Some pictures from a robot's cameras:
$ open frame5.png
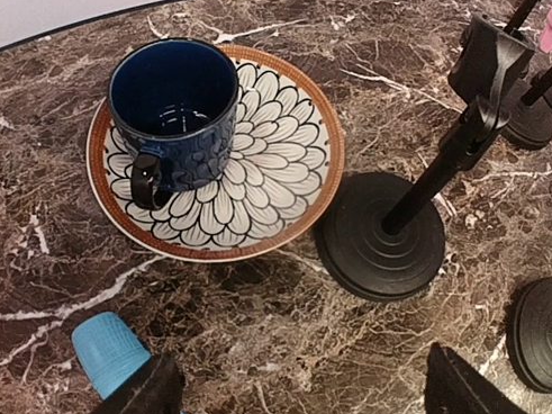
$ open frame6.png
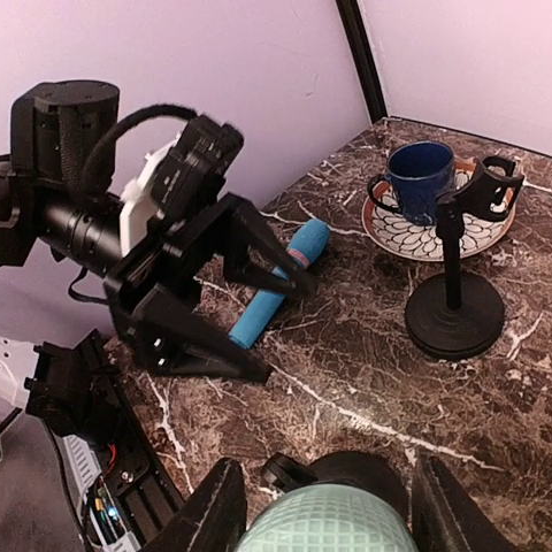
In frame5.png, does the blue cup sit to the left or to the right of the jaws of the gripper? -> Left.
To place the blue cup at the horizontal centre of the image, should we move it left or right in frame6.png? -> Left.
